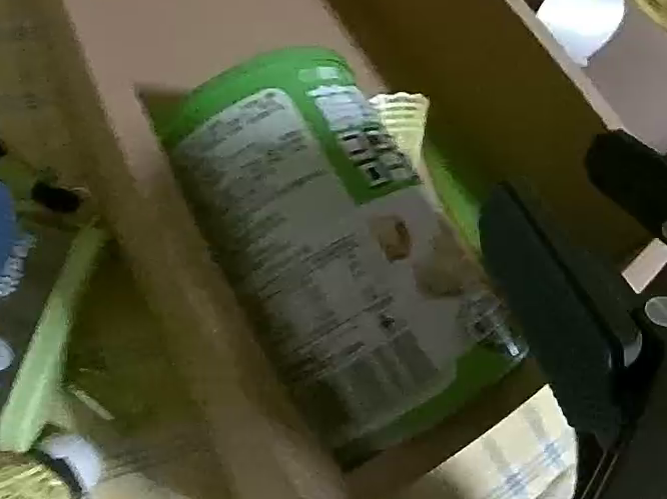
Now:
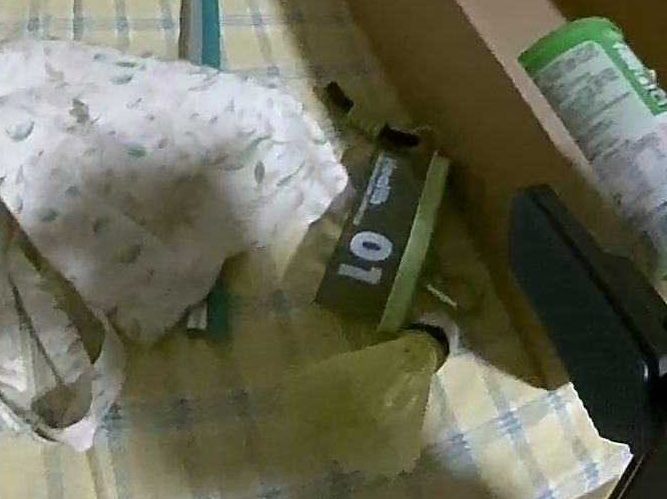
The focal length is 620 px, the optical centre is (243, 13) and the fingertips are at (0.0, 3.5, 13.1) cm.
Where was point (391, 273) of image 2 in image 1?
[6, 388]
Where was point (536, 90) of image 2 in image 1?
[166, 169]
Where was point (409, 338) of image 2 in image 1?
[21, 471]
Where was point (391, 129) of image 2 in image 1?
[47, 186]
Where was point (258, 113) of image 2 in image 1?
out of view
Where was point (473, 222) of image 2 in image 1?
[146, 307]
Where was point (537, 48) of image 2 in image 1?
[188, 97]
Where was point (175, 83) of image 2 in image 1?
out of view
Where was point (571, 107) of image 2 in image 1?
[229, 191]
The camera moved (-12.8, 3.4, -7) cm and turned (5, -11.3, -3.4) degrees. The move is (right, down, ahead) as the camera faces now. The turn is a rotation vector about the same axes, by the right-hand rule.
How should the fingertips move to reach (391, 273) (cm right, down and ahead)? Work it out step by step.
Same point in image 1: (6, 388)
Lens distortion: too large to triangulate
Depth by eye ≈ 26.2 cm
Right of the camera ≈ 6.8 cm
Down from the camera ≈ 12.0 cm
Offset = (right, down, depth) - fingertips = (6.8, 12.0, 26.2) - (0.0, 3.5, 13.1) = (6.8, 8.5, 13.1) cm
Would closing now pinch that exact spot? no
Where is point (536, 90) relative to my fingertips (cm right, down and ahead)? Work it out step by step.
Same point in image 1: (166, 169)
Lens distortion: too large to triangulate
Depth by eye ≈ 26.7 cm
Right of the camera ≈ 13.8 cm
Down from the camera ≈ 3.6 cm
Offset = (right, down, depth) - fingertips = (13.8, 3.6, 26.7) - (0.0, 3.5, 13.1) = (13.8, 0.1, 13.6) cm
Would closing now pinch that exact spot? no
